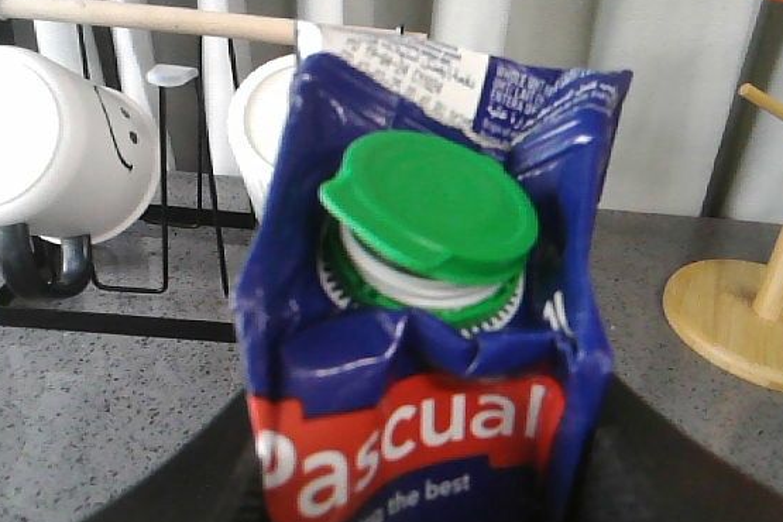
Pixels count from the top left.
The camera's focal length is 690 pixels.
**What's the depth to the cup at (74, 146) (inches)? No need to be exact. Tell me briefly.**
The camera is separated from the cup at (74, 146) by 12 inches.

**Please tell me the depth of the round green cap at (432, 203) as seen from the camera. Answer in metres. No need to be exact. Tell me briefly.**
The camera sees the round green cap at (432, 203) at a depth of 0.09 metres.

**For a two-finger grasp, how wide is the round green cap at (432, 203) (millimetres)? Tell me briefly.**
Edge to edge, the round green cap at (432, 203) spans 25 millimetres.

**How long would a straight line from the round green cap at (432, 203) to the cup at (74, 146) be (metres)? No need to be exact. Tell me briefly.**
Going straight from the round green cap at (432, 203) to the cup at (74, 146) covers 0.29 metres.

